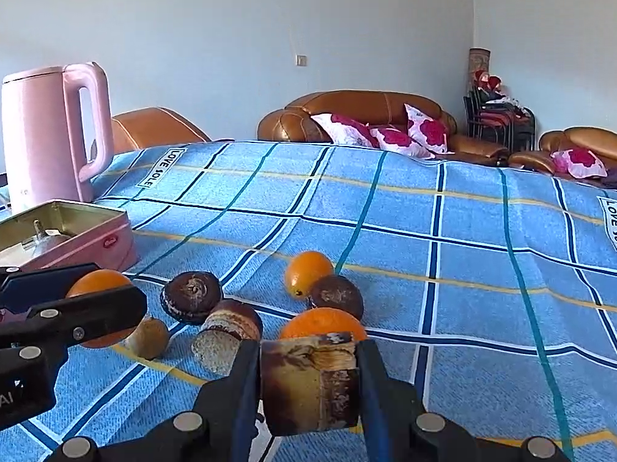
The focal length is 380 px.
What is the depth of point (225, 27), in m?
2.239
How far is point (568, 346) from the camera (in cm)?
19.7
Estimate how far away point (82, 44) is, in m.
1.745
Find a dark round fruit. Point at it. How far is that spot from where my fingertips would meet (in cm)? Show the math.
Where the fingertips would meet: pixel (308, 356), depth ≈ 12.9 cm
Dark round fruit: pixel (332, 291), depth ≈ 23.8 cm
Ahead = object depth - fingertip depth = 23.8 - 12.9 = 10.9 cm
Right of the fingertips ≈ 1.6 cm
Down from the fingertips ≈ -1.2 cm
Total distance = √(ahead² + right² + down²) = √(10.9² + 1.6² + (-1.2)²) = 11.1 cm
